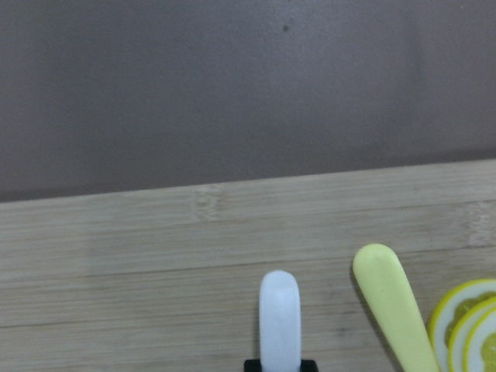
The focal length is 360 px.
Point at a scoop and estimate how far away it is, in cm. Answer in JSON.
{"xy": [377, 269], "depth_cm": 16.8}
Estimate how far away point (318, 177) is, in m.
0.181
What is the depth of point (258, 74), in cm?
20.2
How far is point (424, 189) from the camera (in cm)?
17.8
